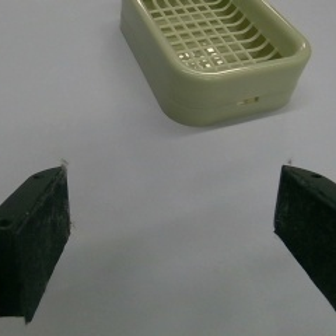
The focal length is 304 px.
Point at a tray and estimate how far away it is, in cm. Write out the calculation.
Position in the image: (216, 56)
Edge pixels: (137, 62), (305, 62)
Span in pixels = 305 − 137 = 168 px
Actual span ≈ 9.7 cm
Depth = focal length × actual span ÷ span in pixels = 304 × 9.7 ÷ 168 = 17.6 cm
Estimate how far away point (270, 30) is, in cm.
18.6
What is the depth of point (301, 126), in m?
0.176
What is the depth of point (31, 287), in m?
0.071
